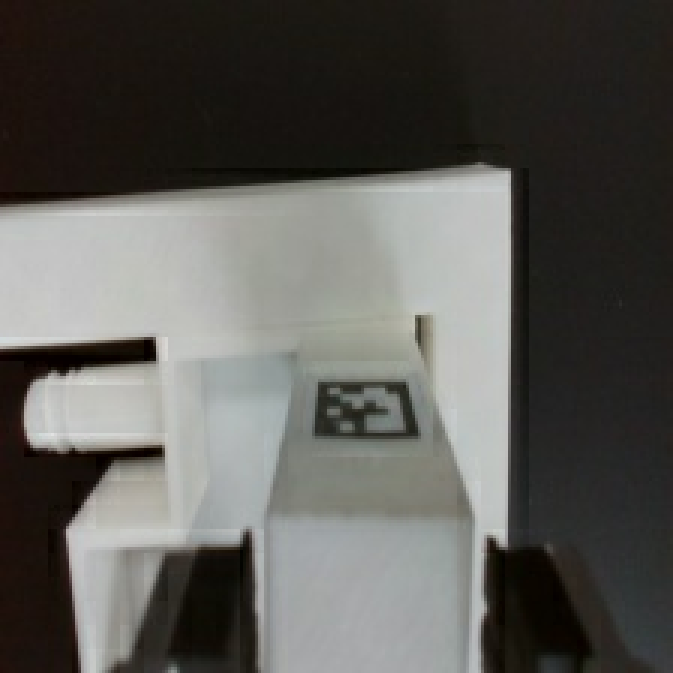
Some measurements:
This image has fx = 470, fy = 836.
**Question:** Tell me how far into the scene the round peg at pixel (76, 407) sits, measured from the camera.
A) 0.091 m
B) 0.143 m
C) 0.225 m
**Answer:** B)

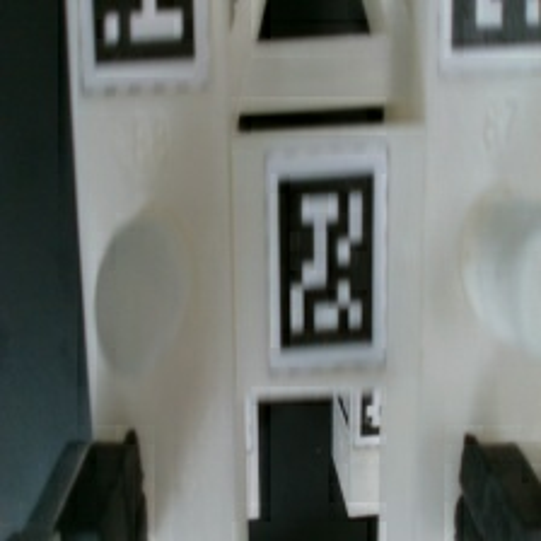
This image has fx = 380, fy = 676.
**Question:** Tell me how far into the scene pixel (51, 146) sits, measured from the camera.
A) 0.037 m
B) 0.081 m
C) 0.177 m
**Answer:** C)

